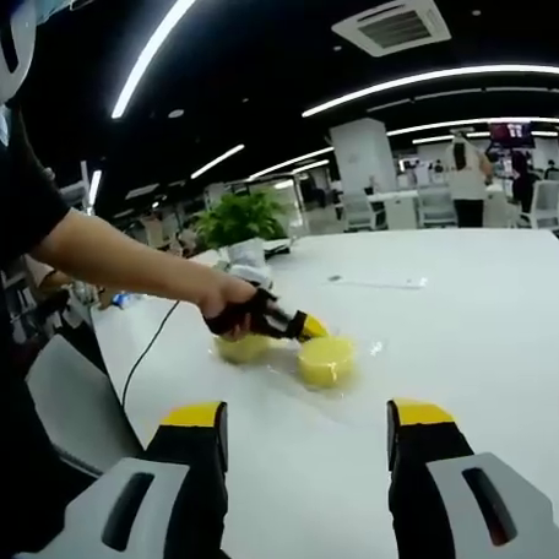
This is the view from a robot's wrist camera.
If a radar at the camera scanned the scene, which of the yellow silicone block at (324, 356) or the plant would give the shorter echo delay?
the yellow silicone block
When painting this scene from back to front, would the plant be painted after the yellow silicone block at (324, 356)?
no
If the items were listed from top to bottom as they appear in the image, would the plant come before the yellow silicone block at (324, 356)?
yes
